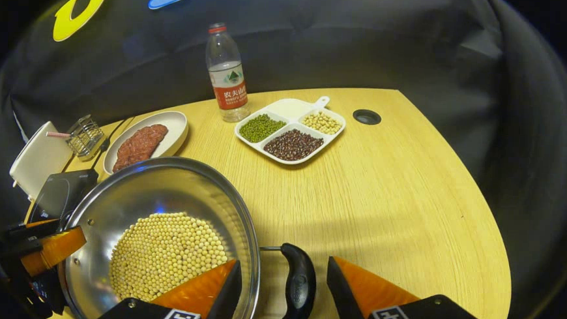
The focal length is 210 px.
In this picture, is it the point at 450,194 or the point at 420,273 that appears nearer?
the point at 420,273

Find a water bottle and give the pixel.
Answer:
(226, 75)

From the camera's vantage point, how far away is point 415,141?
1.035 feet

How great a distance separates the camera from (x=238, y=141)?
0.366 m

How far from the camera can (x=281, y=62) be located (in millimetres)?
456

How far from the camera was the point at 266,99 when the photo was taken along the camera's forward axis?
19.15 inches

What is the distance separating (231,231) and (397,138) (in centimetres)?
31.0

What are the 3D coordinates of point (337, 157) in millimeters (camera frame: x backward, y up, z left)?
(-304, 4, -81)

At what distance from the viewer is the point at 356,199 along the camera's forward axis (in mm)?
244

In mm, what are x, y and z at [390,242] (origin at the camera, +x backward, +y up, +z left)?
(-192, -100, -118)

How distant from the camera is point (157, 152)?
0.369 m

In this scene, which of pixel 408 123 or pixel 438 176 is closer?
pixel 438 176

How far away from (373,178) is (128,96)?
2.212 feet

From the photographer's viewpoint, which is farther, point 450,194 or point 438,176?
point 438,176

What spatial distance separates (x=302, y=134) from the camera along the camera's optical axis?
1.102 feet

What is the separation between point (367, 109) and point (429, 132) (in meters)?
0.142

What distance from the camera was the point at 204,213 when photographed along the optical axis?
231 mm

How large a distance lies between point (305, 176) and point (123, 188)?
257 millimetres
